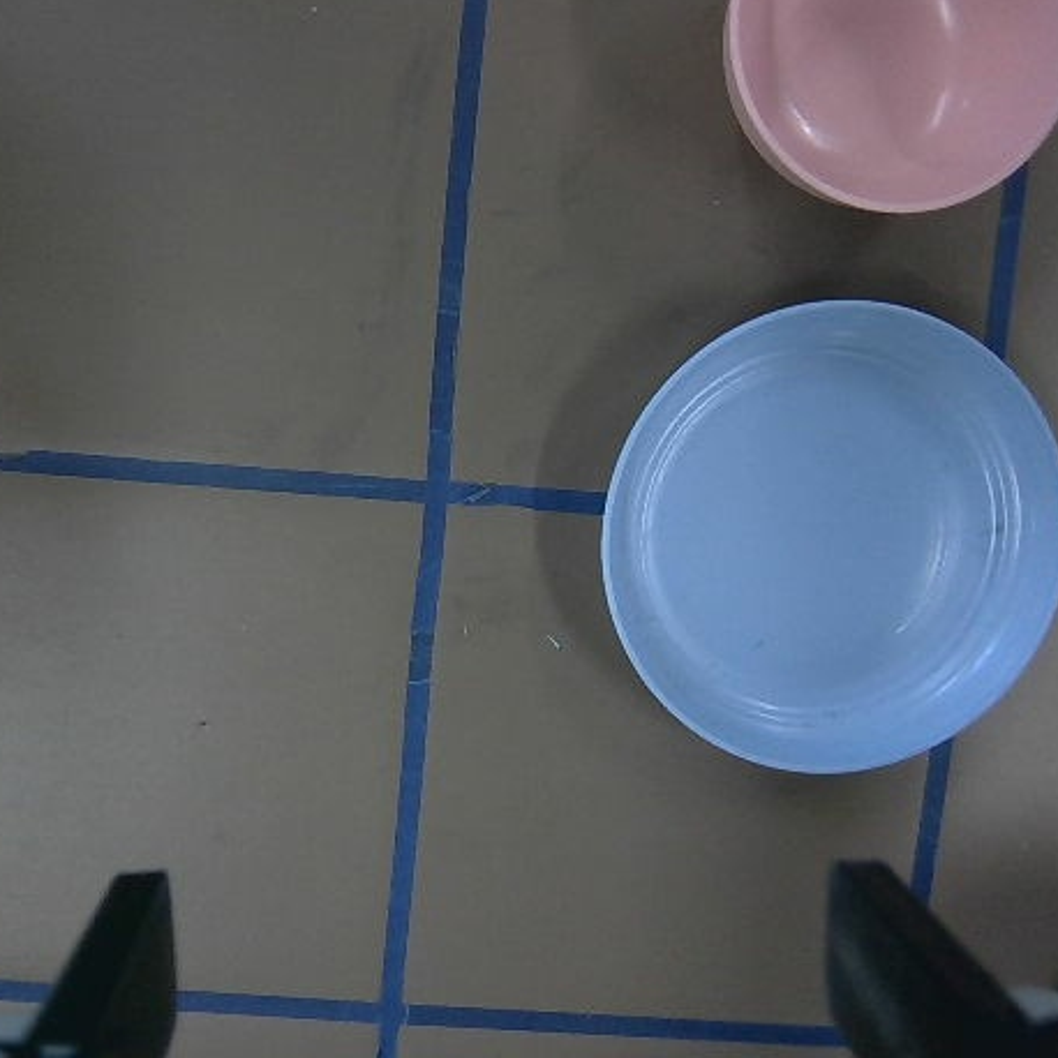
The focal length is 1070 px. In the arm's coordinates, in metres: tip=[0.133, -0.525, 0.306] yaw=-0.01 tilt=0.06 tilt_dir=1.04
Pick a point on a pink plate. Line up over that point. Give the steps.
Pink plate: at (899, 77)
Where the gripper would land: (424, 604)
Error right in the picture ≈ 0.203 m
Error up in the picture ≈ 0.223 m
Picture right, in the arm's axes = (cos(yaw), sin(yaw)) = (cos(-0.01), sin(-0.01)) = (1.000, -0.010)
Picture up, in the arm's axes = (-sin(yaw), cos(yaw)) = (0.010, 1.000)
Move = error right * picture right + error up * picture up = 0.203 * (1.000, -0.010) + 0.223 * (0.010, 1.000) = (0.205, 0.221) m
Target = tip + move = (0.133, -0.525) + (0.205, 0.221) = (0.338, -0.304) m
Length of the move = sqrt(0.205^2 + 0.221^2) = 0.301 m
Lined up before the move (within 0.02 m)? 0.301 >= 0.02, so no
